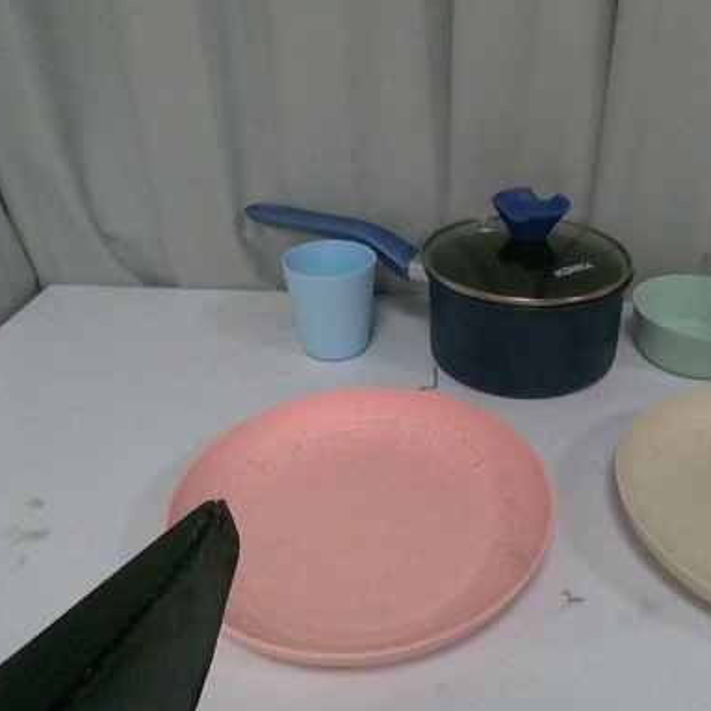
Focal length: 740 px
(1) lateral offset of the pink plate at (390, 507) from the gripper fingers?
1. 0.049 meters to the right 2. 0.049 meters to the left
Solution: 2.
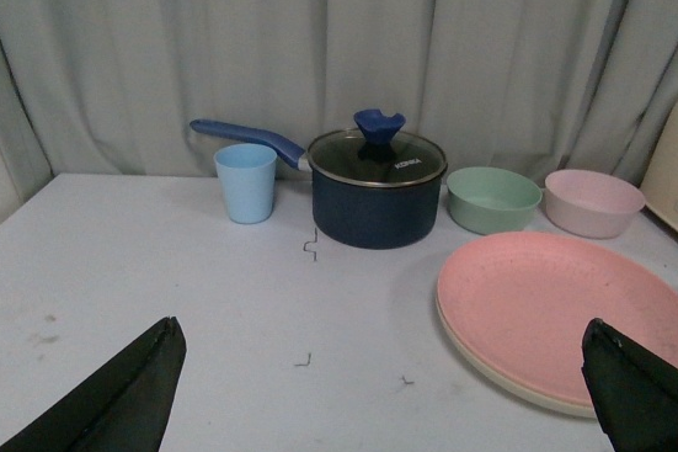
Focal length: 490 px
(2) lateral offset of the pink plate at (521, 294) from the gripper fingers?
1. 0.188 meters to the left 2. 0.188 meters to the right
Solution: 2.
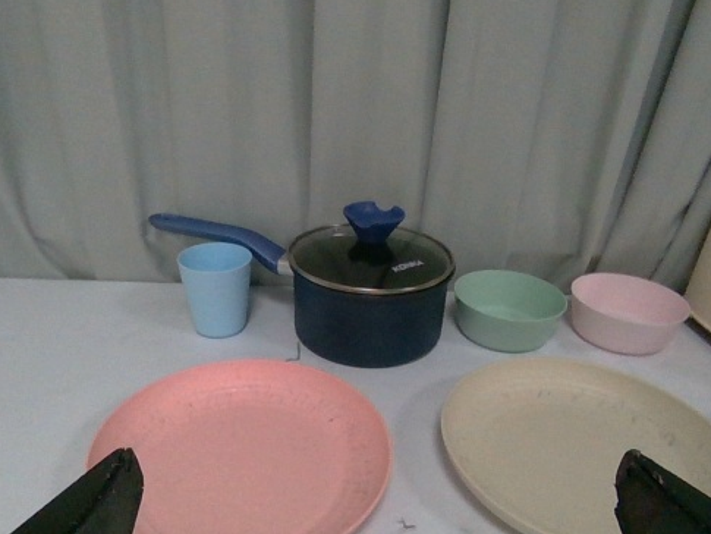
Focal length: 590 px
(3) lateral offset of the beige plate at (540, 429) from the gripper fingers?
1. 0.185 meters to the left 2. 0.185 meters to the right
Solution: 2.
